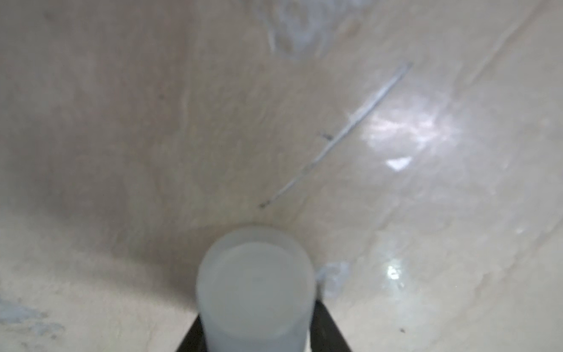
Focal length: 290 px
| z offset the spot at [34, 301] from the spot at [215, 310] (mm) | 25 |
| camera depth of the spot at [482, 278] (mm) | 84 |
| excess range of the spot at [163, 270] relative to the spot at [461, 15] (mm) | 35 |
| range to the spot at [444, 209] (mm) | 66 |
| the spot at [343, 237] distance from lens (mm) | 70 |
